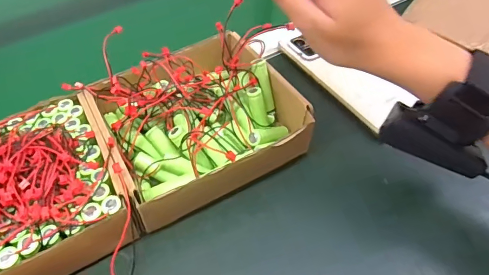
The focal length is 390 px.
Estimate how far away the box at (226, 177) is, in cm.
35.3
